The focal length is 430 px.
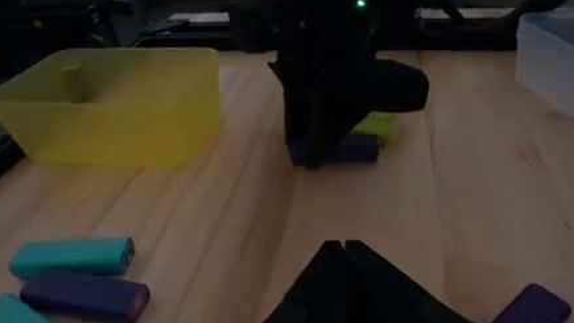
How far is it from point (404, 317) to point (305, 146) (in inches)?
11.62

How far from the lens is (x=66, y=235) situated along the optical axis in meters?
0.327

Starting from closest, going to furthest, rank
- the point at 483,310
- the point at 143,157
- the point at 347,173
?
1. the point at 483,310
2. the point at 347,173
3. the point at 143,157

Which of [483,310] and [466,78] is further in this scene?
[466,78]

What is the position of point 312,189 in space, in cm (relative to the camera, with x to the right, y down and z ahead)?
(2.1, 2.3, 34.5)

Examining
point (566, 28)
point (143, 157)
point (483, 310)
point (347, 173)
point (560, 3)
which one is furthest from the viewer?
point (560, 3)

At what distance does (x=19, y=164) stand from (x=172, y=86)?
16.4 cm

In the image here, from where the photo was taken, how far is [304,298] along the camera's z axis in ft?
0.233

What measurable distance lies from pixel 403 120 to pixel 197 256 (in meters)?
0.241

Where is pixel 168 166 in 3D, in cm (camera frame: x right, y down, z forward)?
(-10.6, 0.5, 39.0)

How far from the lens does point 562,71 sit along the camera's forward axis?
1.291ft

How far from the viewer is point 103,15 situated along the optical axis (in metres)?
2.298

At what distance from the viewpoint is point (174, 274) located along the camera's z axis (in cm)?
28.3

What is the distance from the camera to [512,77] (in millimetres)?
480

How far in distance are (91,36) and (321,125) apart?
2.212 meters

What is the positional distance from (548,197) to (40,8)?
255.9cm

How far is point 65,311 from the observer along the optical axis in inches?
10.22

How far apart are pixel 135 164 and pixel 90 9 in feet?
6.940

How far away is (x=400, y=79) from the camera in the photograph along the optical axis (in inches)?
11.21

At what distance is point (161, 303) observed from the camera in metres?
0.265

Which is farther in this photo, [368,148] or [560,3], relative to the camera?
[560,3]

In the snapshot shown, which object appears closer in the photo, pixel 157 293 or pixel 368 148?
pixel 157 293

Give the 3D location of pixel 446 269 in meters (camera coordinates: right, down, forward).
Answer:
(0.102, 0.069, 0.265)
